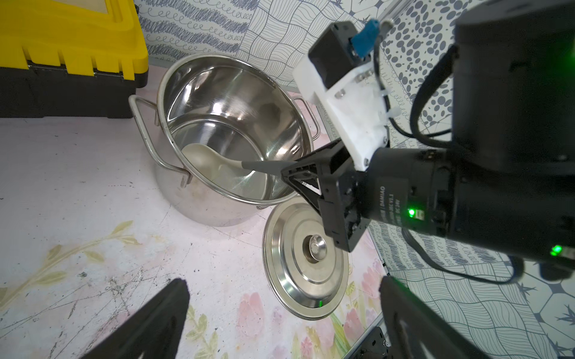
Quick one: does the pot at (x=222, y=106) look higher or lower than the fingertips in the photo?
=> higher
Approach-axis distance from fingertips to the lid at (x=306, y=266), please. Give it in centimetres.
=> 26.3
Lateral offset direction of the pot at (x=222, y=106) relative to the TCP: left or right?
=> left
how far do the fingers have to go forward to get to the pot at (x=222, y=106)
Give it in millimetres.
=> 414
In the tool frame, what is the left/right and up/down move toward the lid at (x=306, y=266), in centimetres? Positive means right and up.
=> (5.3, -29.7)
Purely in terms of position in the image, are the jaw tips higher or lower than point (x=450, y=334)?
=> higher
